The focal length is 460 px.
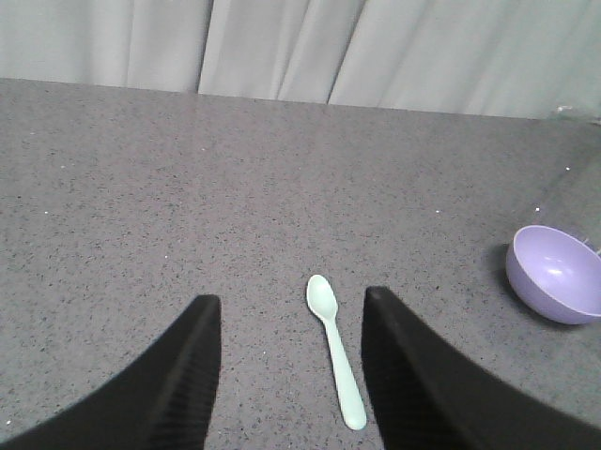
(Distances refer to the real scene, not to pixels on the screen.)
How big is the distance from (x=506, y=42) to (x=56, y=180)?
0.782 metres

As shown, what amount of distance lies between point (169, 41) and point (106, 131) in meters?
0.167

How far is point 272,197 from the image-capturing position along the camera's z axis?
0.607 meters

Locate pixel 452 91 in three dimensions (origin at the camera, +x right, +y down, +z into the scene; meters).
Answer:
(0.311, -0.216, 0.884)

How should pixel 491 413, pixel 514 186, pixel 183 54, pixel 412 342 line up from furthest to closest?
pixel 514 186, pixel 183 54, pixel 412 342, pixel 491 413

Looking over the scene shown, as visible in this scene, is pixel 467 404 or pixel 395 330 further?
pixel 395 330

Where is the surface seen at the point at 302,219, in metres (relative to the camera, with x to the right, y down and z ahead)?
(0.018, 0.020, 0.590)

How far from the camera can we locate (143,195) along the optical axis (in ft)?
1.811

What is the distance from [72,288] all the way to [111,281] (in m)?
0.034

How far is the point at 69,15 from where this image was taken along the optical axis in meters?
0.621

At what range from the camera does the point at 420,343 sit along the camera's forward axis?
0.292 feet

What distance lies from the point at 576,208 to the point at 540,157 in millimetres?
135

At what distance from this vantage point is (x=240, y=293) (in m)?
0.486

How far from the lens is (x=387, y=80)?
2.678 feet

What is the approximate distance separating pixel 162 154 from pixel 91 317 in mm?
252

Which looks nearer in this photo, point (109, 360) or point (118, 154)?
point (109, 360)

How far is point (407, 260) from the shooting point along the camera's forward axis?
58.4 centimetres

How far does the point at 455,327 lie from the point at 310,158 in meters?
0.307

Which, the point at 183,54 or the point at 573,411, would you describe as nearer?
the point at 573,411

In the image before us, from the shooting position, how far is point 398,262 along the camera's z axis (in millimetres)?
578

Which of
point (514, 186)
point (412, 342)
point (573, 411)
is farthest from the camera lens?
point (514, 186)

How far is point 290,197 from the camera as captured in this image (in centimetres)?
61.6

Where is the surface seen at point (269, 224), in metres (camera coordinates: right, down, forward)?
(-0.024, 0.025, 0.569)
